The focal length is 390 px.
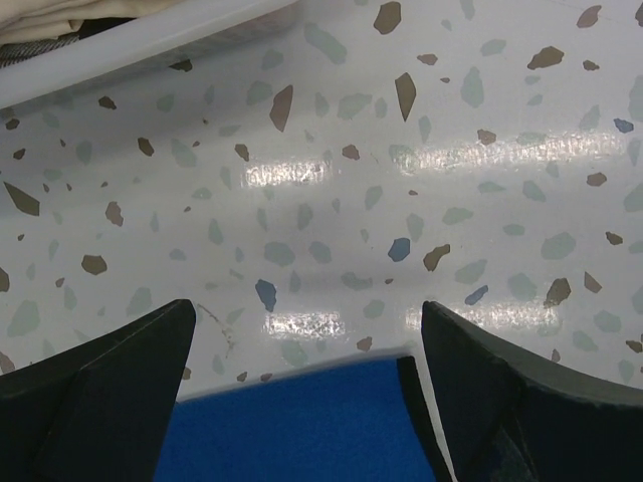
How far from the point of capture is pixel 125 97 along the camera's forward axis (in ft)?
0.824

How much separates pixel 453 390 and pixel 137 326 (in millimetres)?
92

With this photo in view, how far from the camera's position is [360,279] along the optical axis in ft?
0.803

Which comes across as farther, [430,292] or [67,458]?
[430,292]

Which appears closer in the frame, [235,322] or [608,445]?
[608,445]

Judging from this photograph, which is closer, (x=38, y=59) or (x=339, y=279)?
(x=38, y=59)

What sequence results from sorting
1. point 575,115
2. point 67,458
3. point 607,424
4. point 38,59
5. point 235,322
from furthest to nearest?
point 235,322
point 575,115
point 38,59
point 67,458
point 607,424

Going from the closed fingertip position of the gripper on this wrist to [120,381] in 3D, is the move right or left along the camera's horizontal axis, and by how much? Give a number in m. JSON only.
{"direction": "left", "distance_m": 0.042}

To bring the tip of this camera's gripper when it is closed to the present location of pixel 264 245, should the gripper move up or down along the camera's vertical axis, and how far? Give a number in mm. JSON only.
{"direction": "up", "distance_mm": 24}

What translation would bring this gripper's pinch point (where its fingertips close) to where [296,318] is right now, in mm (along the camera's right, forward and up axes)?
(-12, 105, -24)

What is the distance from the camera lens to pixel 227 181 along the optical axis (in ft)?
0.816

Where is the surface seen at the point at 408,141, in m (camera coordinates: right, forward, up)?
(0.048, 0.231, 0.061)

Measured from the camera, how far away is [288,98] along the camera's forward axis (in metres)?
0.238

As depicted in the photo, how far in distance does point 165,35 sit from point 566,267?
23.4cm

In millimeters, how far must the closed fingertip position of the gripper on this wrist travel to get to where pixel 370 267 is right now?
101

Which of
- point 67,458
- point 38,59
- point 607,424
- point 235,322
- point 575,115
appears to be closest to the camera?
point 607,424

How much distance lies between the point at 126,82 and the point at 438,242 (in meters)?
0.222

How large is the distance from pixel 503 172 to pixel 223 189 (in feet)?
0.559

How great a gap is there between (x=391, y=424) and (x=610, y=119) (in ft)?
0.717

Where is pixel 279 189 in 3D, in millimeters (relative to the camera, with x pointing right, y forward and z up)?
(-30, 245, 34)

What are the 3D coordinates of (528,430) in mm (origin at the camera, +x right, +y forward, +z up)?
(37, 72, -35)

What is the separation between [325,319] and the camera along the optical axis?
0.822ft

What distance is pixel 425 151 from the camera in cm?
23.1

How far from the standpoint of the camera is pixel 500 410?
8.3 centimetres

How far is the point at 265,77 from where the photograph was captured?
0.781 ft

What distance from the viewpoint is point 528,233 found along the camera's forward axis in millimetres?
228

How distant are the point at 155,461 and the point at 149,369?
3.0 centimetres
